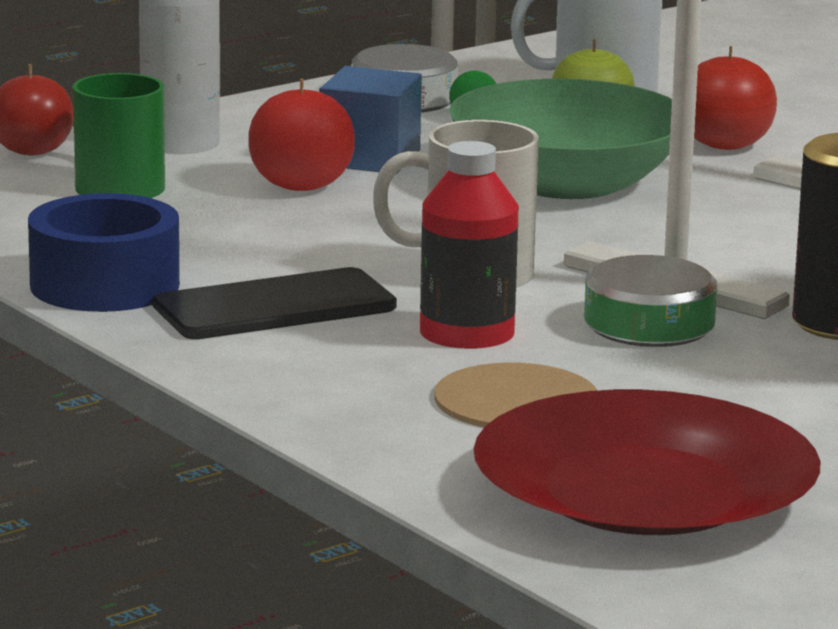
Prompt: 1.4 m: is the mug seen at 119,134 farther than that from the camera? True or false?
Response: True.

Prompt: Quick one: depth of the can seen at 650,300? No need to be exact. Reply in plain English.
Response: 1.9 m.

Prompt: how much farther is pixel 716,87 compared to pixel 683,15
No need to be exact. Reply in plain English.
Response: 0.3 m farther.

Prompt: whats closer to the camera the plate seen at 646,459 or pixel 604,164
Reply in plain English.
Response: The plate seen at 646,459 is in front.

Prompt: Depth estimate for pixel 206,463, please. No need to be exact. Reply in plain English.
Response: Its depth is about 3.4 m.

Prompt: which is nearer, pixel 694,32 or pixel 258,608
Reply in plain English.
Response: Pixel 694,32, it seems.

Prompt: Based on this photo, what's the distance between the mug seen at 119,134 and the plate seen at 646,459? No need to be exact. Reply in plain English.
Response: Just about 0.6 m.

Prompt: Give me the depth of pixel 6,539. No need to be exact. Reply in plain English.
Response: Estimated at 3.2 m.

